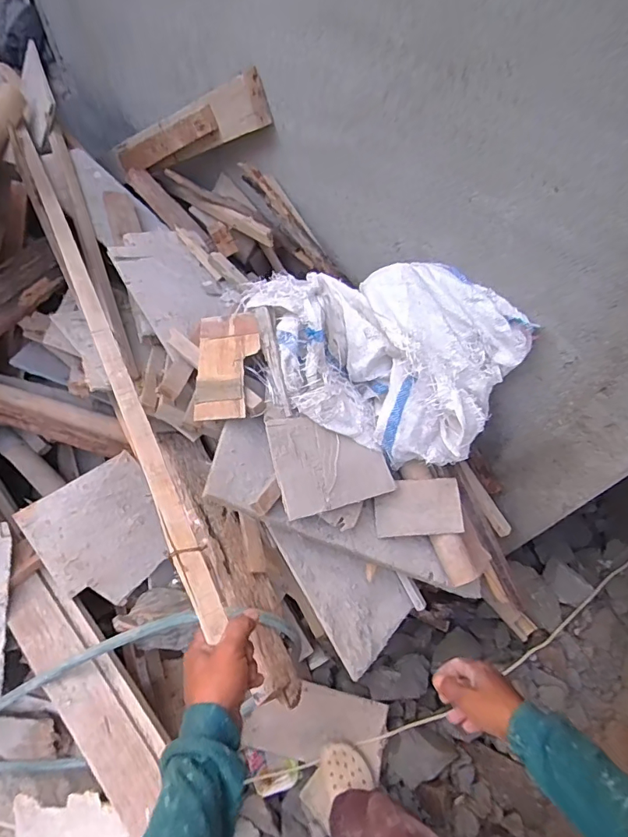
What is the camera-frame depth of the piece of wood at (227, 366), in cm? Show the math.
Edge pixels: (232, 315), (224, 420)
Actual size parallel to the image plane ~ 18.8 cm
Apparent size = sqrt((232 - 224)**2 + (420 - 315)**2) = 105 px
Focal length ~ 470 px
Depth = focal length * actual size / apparent size = 470 * 18.8 / 105 = 84.2 cm
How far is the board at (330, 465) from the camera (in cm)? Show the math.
Edge pixels: (278, 486), (384, 458)
Actual size parallel to the image plane ~ 20.4 cm
Apparent size = sqrt((384 - 278)**2 + (486 - 458)**2) = 110 px
Depth = focal length * actual size / apparent size = 470 * 20.4 / 110 = 87.2 cm
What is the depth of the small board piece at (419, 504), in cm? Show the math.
Edge pixels: (374, 511), (461, 506)
Actual size parallel to the image plane ~ 17.6 cm
Apparent size = sqrt((461 - 374)**2 + (511 - 506)**2) = 87 px
Depth = focal length * actual size / apparent size = 470 * 17.6 / 87 = 95.1 cm
